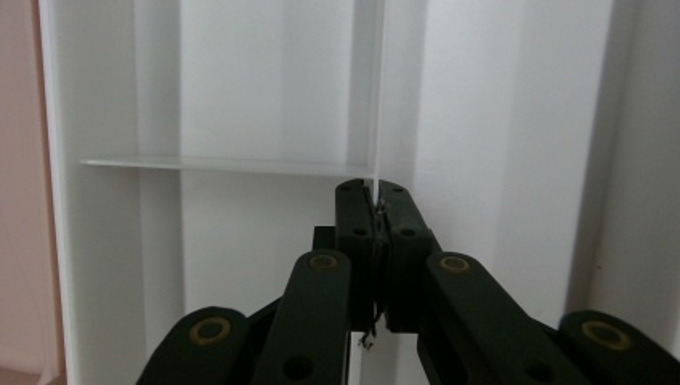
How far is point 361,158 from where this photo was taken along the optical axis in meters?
0.18

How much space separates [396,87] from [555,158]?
0.285ft

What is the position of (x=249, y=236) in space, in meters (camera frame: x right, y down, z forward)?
(-0.047, 0.023, 0.182)

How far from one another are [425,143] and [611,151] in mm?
90

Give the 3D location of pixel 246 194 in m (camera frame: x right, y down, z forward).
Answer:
(-0.047, 0.002, 0.179)

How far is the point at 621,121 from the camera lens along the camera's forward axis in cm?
16.6

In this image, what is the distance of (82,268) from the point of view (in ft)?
0.51

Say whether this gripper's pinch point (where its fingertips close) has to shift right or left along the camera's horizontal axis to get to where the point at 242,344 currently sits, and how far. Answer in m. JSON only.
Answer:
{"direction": "left", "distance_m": 0.026}

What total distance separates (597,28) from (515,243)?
110 mm

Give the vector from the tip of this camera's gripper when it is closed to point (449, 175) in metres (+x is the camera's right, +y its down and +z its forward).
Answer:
(0.046, -0.015, 0.065)

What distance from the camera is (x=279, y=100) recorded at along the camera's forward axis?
0.592ft

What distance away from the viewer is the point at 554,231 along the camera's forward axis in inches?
6.88

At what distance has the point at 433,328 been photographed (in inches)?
3.01

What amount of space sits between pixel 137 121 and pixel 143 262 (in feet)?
0.25

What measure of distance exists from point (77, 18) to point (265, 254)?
13.3 cm

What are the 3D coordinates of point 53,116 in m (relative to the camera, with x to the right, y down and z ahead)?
(-0.115, -0.030, 0.139)

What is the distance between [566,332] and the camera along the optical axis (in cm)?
6.0

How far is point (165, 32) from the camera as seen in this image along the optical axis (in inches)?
6.89

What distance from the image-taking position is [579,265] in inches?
6.69

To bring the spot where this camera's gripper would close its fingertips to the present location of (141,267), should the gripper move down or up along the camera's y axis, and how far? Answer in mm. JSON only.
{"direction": "down", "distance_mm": 34}

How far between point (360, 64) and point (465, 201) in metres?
0.09

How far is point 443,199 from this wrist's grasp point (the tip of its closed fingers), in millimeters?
79
